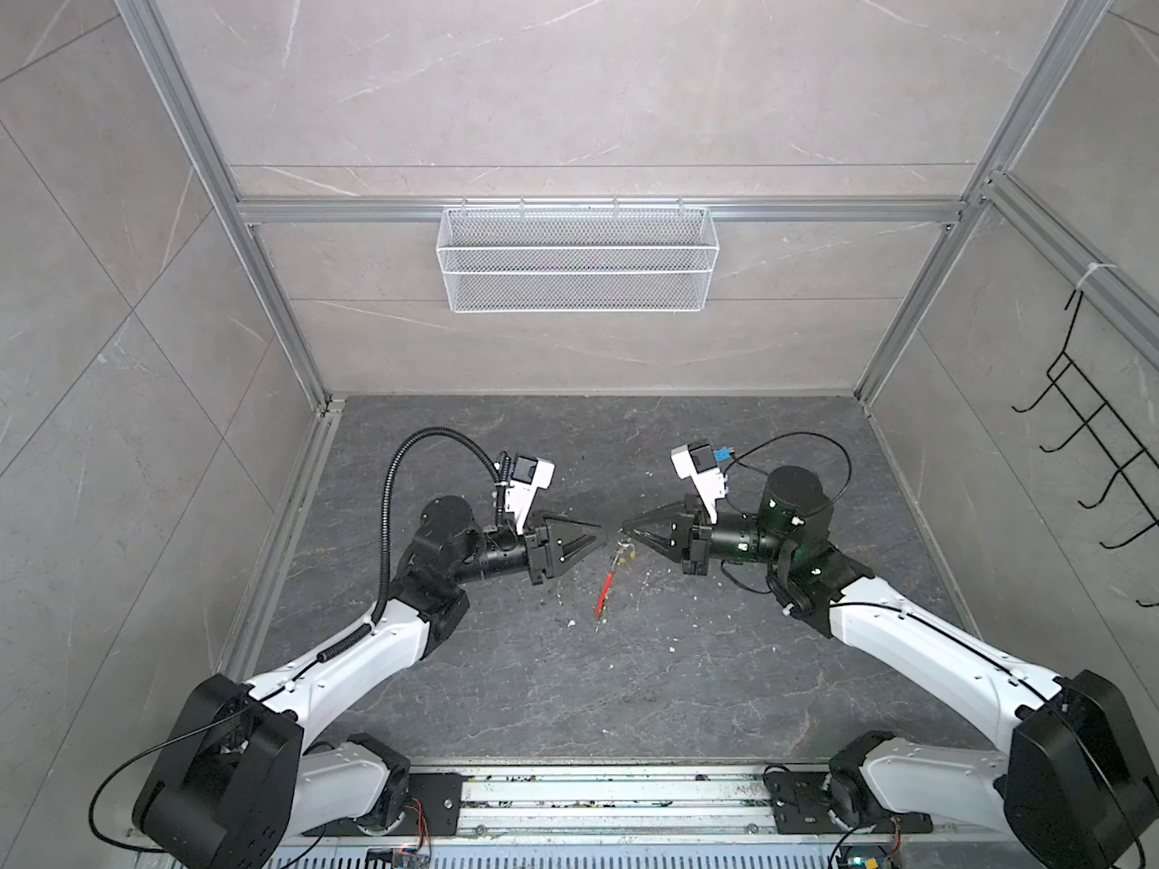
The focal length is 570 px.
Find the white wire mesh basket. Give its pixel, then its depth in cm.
(545, 272), 94.8 cm
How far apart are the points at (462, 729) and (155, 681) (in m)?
0.465
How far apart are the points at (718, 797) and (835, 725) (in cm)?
20.1
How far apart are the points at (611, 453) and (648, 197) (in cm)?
46.8
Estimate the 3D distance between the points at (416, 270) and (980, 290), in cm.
95.3
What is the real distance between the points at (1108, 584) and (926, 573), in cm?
25.8
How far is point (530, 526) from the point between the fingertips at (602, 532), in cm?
10.0
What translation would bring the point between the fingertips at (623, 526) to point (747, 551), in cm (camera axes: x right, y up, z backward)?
14.3, -2.5, 3.0
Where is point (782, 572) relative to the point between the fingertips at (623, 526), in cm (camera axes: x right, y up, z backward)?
16.6, -3.9, 7.8
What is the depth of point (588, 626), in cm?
90.6
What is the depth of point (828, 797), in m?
0.741
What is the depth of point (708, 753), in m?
0.796
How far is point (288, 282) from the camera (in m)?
1.063
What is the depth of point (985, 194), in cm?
89.3
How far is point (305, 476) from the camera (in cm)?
112.3
